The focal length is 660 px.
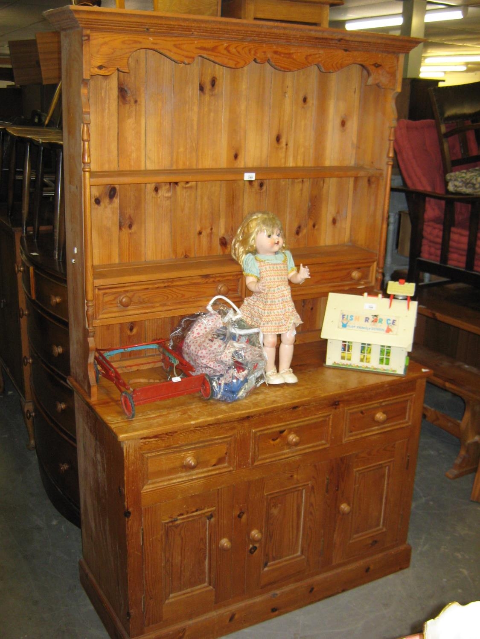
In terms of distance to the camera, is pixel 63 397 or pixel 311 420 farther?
pixel 63 397

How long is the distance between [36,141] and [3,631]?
1951mm

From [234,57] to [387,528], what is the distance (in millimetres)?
1768

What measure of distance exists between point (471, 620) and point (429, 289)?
2.94m

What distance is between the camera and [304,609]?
237cm

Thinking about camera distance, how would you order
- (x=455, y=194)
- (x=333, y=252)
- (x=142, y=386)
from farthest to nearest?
(x=455, y=194) > (x=333, y=252) > (x=142, y=386)

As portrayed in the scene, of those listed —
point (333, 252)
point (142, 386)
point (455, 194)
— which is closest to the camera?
point (142, 386)

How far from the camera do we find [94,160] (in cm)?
211

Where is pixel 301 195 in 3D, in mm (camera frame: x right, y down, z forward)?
(237, -480, 2557)

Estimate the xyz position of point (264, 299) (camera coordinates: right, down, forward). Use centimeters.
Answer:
(8, -7, 225)

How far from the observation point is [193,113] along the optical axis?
226cm

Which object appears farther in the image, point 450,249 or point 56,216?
point 450,249

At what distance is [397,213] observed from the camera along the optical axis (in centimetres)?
438

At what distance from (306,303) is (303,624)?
119 cm

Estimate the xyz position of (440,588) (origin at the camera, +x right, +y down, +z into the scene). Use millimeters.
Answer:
(748, 1003, 2471)

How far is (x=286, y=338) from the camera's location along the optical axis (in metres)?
2.27

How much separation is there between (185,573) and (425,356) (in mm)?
1893

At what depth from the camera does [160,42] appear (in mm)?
1906

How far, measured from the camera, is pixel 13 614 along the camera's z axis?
7.44ft

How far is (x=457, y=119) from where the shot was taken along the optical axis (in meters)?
3.31

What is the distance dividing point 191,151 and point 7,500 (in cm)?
175

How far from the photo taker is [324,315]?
107 inches

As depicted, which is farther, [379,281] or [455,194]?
[455,194]
